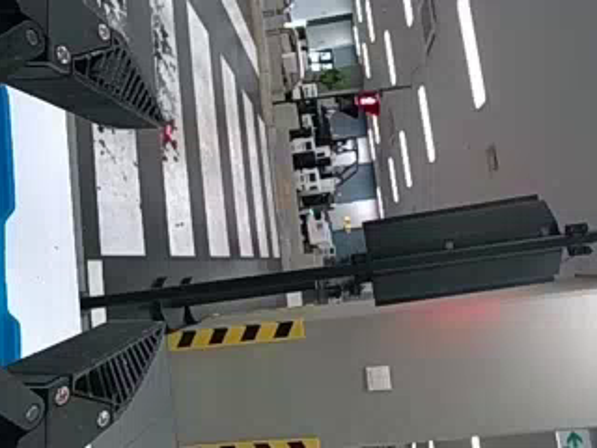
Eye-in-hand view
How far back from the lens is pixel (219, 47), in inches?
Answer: 176.9 inches.
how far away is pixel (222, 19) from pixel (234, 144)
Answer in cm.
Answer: 158.8 centimetres.
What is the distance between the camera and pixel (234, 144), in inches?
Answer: 182.1 inches.
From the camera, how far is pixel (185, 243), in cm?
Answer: 284.0 centimetres.
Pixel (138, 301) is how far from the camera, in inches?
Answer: 62.2 inches.
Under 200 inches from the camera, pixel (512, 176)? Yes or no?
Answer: Yes.
